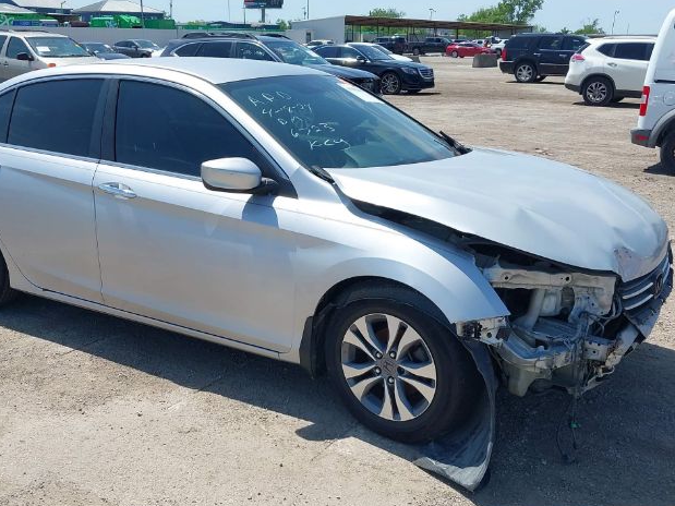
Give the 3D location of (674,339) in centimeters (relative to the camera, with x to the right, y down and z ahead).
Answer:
(215, 56, 506)

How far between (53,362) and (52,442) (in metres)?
0.95

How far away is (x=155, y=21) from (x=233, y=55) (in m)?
44.9

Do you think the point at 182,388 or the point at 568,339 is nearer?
the point at 568,339

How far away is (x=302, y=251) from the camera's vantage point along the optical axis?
3.72m

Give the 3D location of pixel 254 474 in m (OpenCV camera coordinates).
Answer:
(-0.37, 0.99, 3.41)

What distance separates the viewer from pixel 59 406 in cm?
399

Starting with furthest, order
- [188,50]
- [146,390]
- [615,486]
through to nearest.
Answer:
1. [188,50]
2. [146,390]
3. [615,486]

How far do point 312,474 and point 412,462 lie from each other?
0.46 m

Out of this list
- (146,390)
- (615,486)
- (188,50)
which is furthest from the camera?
(188,50)

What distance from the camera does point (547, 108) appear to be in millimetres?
20308

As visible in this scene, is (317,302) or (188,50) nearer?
(317,302)

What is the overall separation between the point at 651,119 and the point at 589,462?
27.4 feet

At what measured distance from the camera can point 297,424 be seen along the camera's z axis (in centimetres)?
385

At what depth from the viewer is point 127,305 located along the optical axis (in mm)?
4373

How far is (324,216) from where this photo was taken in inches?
146

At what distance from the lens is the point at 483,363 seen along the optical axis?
131 inches

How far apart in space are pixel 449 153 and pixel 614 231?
4.24ft

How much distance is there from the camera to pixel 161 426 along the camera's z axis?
3798 mm

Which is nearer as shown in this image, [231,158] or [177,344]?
[231,158]

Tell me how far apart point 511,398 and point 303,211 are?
1522mm

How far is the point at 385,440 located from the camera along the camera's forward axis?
3705 mm

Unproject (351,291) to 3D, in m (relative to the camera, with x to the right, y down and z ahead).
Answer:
(0.07, 0.18, 3.65)
